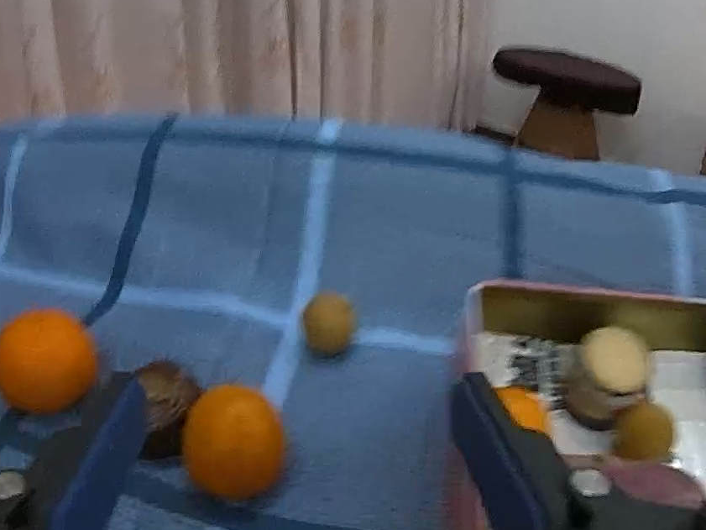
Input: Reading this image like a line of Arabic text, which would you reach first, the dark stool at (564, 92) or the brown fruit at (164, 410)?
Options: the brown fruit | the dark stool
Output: the dark stool
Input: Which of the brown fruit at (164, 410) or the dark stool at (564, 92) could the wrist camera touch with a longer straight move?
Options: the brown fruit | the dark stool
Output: the dark stool
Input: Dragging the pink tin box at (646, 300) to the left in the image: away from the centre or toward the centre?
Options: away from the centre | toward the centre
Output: toward the centre
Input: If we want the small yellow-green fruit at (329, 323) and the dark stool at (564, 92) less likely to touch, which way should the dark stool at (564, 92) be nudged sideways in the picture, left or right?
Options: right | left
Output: right
